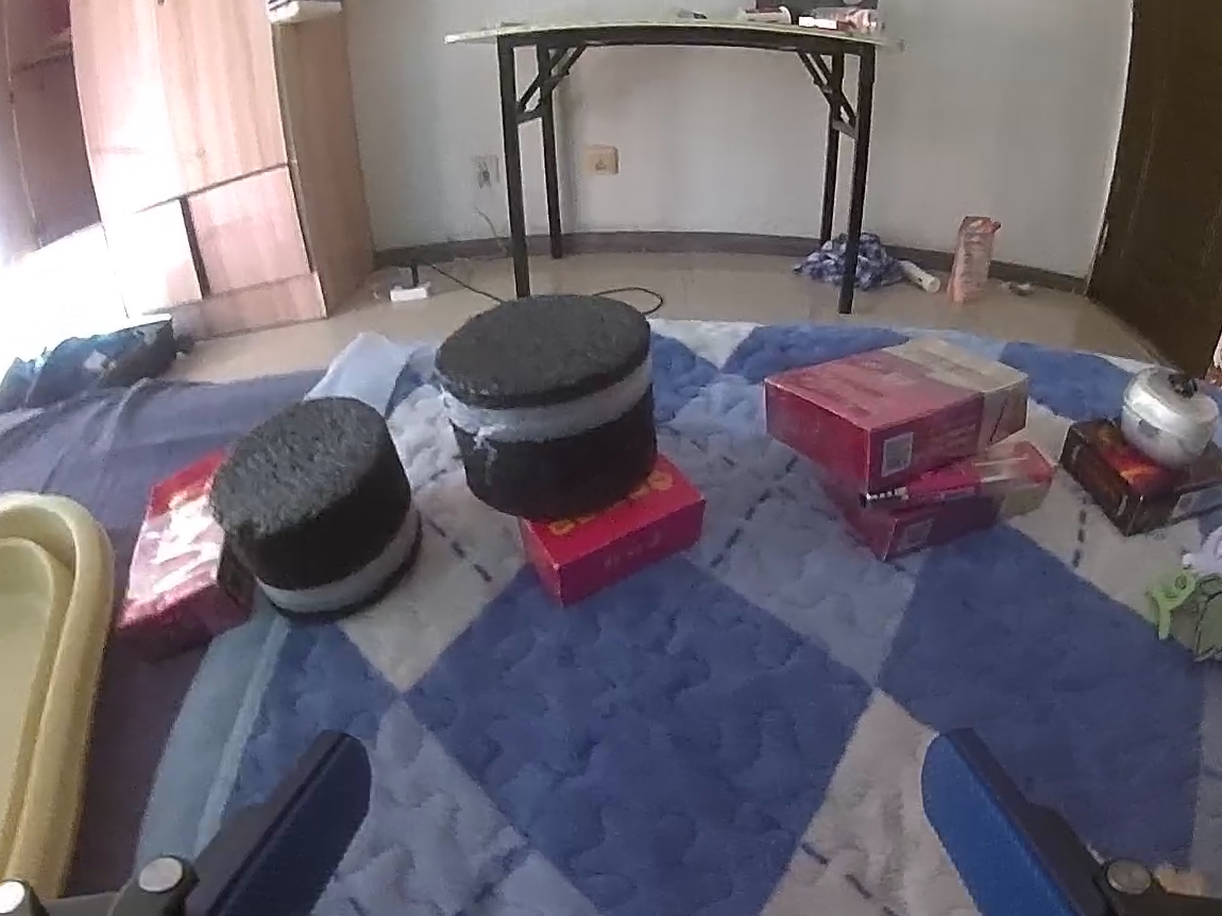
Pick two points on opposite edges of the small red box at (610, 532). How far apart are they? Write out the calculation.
Actual size ~ 5.6 cm
Edge pixels: (535, 569), (698, 491)
Size in pixels = sqrt((698 - 535)**2 + (569 - 491)**2) = 181 px
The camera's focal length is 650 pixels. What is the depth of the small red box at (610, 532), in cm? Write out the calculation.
Depth = focal length * actual size / size in pixels = 650 * 5.6 / 181 = 20.1 cm
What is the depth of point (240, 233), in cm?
131.0
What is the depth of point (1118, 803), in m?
0.145
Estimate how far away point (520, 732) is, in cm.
17.2
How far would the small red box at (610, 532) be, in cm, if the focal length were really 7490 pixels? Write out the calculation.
Depth = focal length * actual size / size in pixels = 7490 * 5.6 / 181 = 231.7 cm
